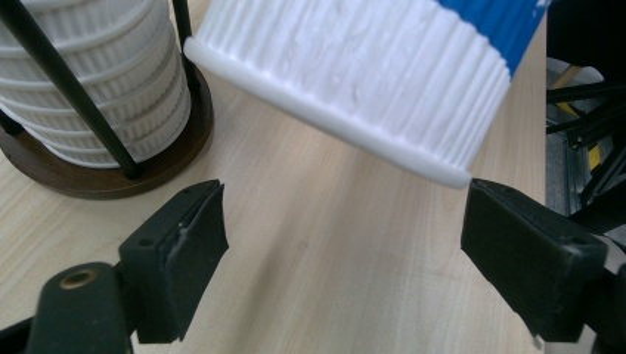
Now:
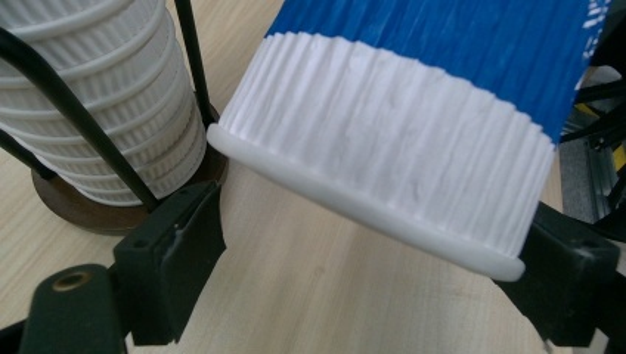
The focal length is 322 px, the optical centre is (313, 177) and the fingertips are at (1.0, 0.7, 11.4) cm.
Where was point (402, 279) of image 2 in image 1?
[386, 258]
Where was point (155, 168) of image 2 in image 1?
[134, 128]
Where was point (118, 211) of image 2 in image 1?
[92, 173]
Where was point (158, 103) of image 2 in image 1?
[139, 54]
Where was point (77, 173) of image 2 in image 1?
[45, 126]
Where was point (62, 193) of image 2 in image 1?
[30, 151]
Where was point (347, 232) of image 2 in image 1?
[333, 208]
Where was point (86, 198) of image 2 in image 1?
[56, 157]
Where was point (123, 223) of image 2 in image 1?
[97, 186]
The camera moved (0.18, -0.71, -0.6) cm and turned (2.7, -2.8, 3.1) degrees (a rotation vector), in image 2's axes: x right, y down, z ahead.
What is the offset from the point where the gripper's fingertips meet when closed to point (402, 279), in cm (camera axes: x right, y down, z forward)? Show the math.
Same point in image 1: (386, 258)
Lens distortion: small
With the camera's turn undone = (386, 258) rotated by (-2.7, 2.8, -3.1) degrees = (409, 271)
Disparity in y = 271 - 279 = -8 px, too small to triangulate
Estimated depth ≈ 18.6 cm
Right of the camera = (x - centre x) * depth / focal length = (402 - 313) * 18.6 / 322 = 5.1 cm
Down from the camera = (y - centre y) * depth / focal length = (279 - 177) * 18.6 / 322 = 5.9 cm
Offset = (right, down, depth) - fingertips = (5.1, 5.9, 18.6) - (1.0, 0.7, 11.4) = (4.1, 5.2, 7.2) cm
Between the fingers? no
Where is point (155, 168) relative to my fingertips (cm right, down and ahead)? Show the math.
Same point in image 1: (134, 128)
Lens distortion: small
With the camera's turn undone = (134, 128) rotated by (-2.7, 2.8, -3.1) degrees = (153, 153)
Disparity in y = 153 - 168 = -15 px
Pixels from centre = 153 - 177 = -24 px
Depth = (focal length * move down - pixels from centre * move ahead) / disparity = (322 * (-0.71) - (-24) * (-0.6)) / (-15) = (-228.62 - 14.4) / (-15) = -243.02 / (-15) = 16.2 cm
Right of the camera = (x - centre x) * depth / focal length = (155 - 313) * 16.2 / 322 = -7.9 cm
Down from the camera = (y - centre y) * depth / focal length = (168 - 177) * 16.2 / 322 = -0.5 cm
Offset = (right, down, depth) - fingertips = (-7.9, -0.5, 16.2) - (1.0, 0.7, 11.4) = (-8.9, -1.2, 4.8) cm
Between the fingers? no
